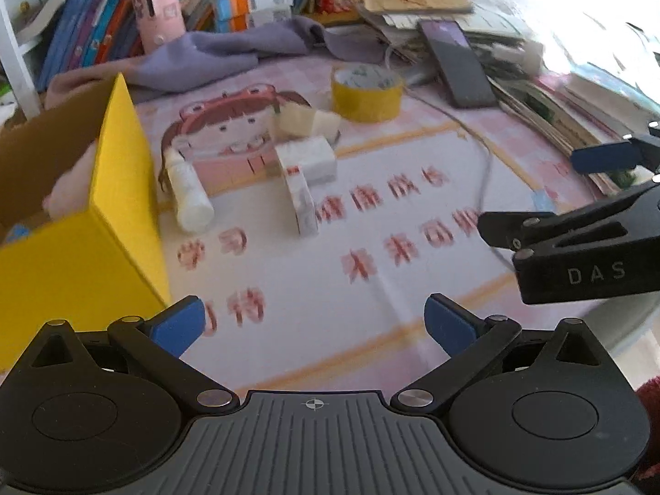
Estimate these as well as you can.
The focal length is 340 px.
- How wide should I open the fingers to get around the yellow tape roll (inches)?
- Probably around 3.3 in.
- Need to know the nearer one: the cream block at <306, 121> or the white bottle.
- That's the white bottle.
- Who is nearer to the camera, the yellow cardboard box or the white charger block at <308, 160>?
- The yellow cardboard box is the nearer one.
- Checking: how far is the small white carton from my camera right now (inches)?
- Somewhere near 10.2 in.
